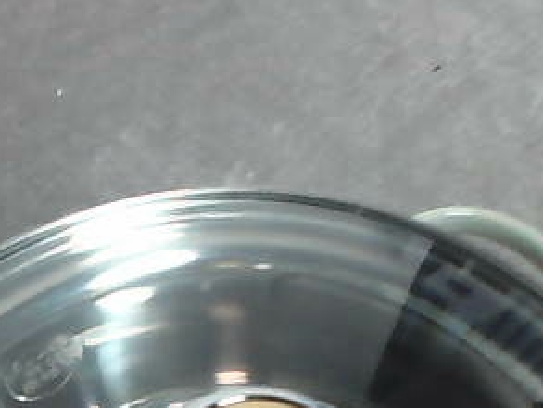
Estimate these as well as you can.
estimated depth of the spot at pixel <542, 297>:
25.0 centimeters
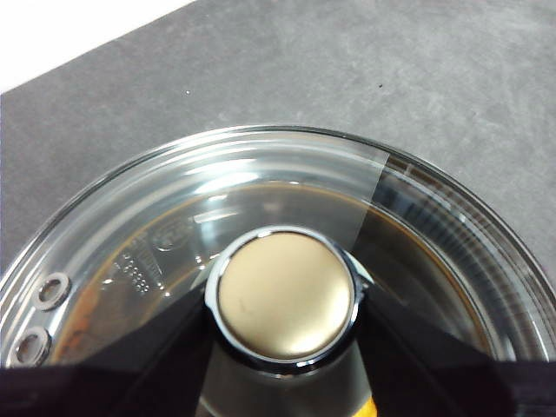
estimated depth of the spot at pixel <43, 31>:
43.0 centimeters
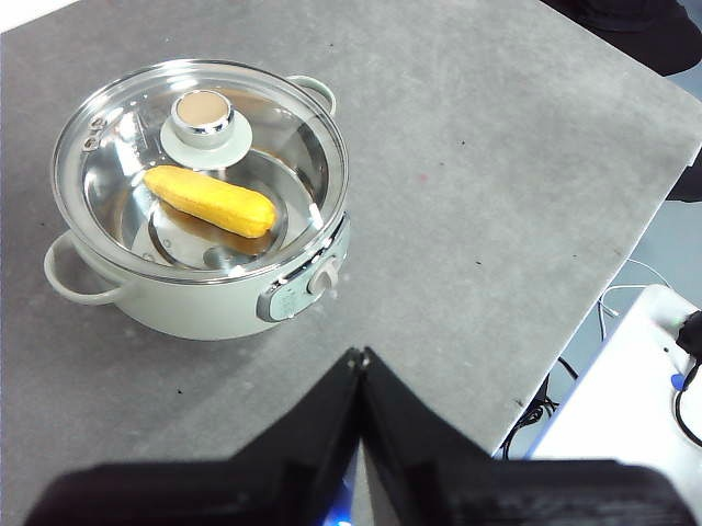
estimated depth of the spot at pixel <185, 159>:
38.7 centimeters
